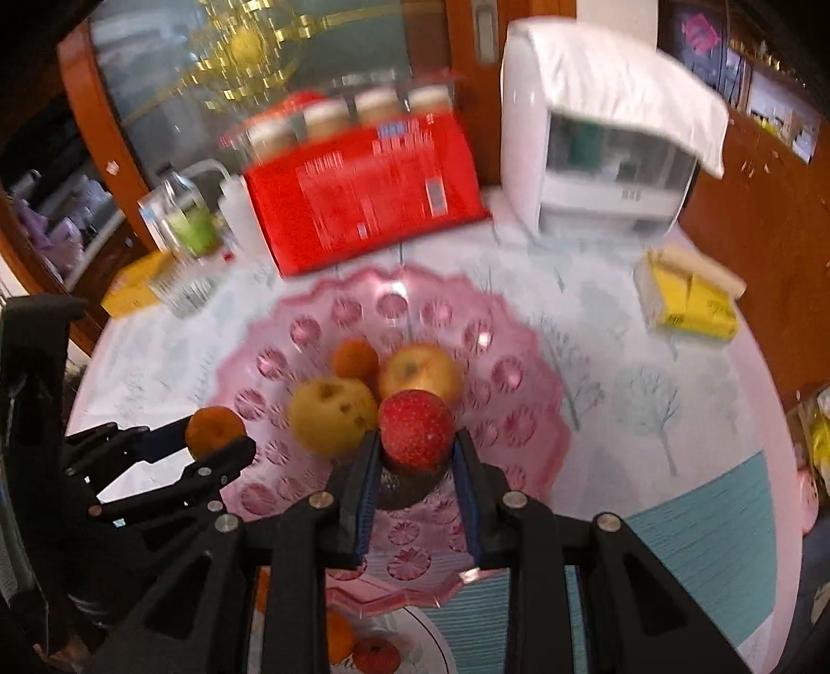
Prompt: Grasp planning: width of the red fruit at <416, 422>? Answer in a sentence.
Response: Width-wise, the red fruit at <416, 422> comes in at 26 millimetres.

